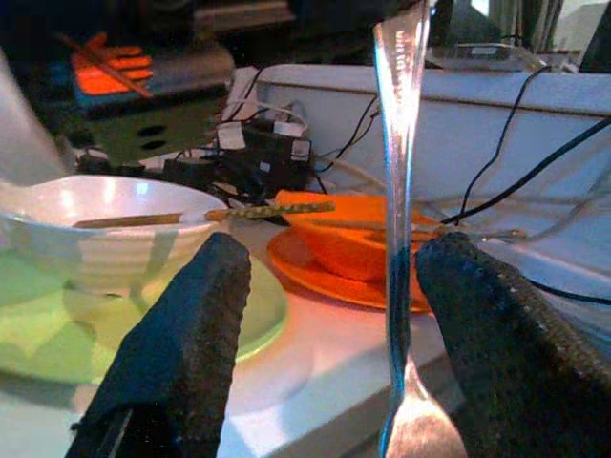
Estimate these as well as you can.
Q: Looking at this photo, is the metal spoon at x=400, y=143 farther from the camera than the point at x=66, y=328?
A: No
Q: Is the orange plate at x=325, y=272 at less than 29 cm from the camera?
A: No
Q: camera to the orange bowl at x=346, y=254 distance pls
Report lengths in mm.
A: 338 mm
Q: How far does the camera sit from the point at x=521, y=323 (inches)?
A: 2.6 in
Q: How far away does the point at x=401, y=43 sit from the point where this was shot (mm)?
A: 98 mm
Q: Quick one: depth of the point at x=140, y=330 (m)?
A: 0.064 m
